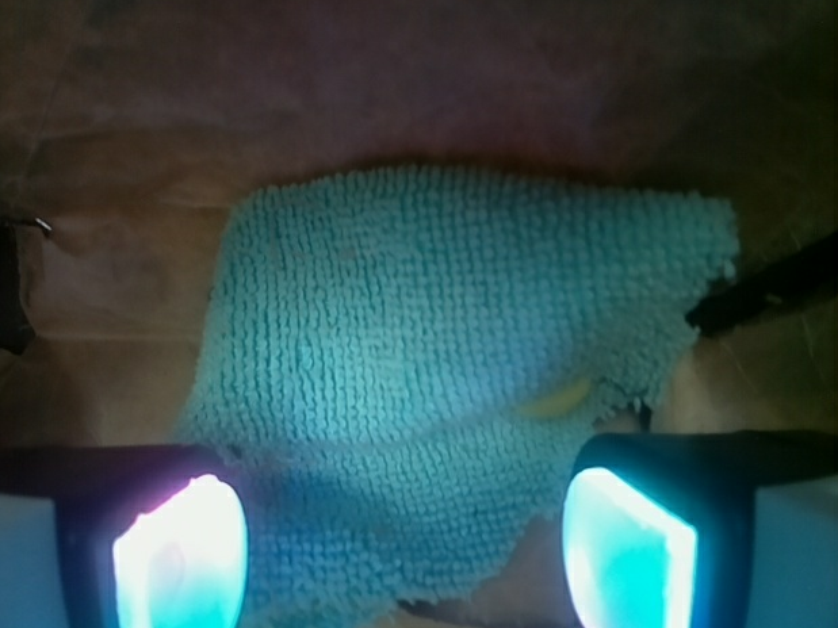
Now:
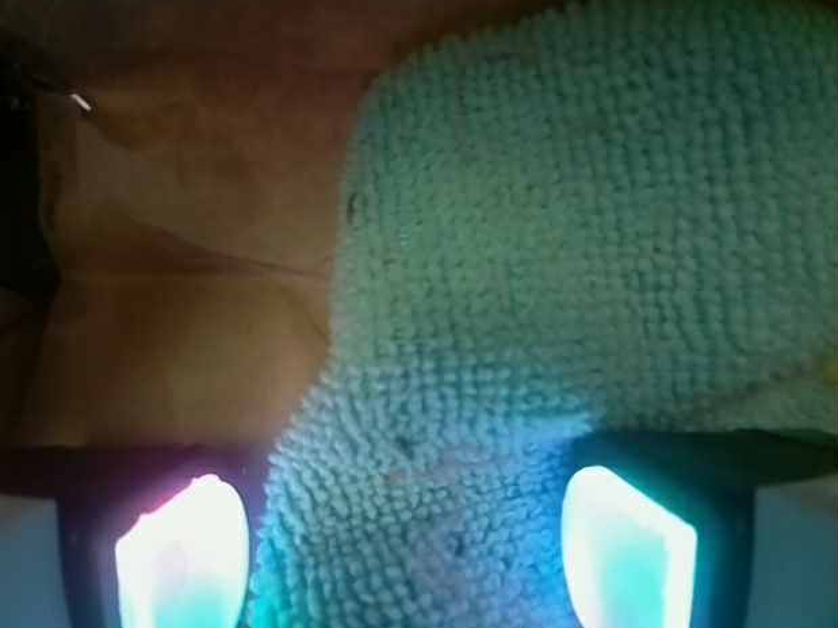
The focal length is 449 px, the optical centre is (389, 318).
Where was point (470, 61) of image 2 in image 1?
[280, 204]
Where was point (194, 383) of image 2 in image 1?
[125, 407]
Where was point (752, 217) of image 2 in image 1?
[438, 312]
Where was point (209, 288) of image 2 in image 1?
[134, 341]
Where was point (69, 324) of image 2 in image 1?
[40, 365]
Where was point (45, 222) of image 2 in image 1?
[20, 297]
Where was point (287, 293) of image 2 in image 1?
[187, 344]
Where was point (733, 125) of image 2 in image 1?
[424, 254]
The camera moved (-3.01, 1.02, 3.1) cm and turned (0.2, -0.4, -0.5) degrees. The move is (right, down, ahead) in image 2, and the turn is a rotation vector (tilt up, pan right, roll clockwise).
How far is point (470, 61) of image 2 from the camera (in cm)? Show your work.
Same point in image 1: (280, 204)
Lens distortion: small
Without the rotation = (280, 204) rotated by (-0.2, 0.4, 0.5) degrees = (284, 205)
Parallax in x = 284 − 470 = -186 px
Pixels from centre = 284 − 389 = -105 px
Depth = (focal length × move right − pixels from centre × move ahead) / parallax = (449 × (-3.01) − (-105) × 3.1) / (-186) = (-1351.49 − (-325.5)) / (-186) = -1025.99 / (-186) = 5.5 cm
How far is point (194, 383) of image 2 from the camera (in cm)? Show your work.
Same point in image 1: (125, 407)
Lens distortion: too large to triangulate
Depth by eye ≈ 7.3 cm
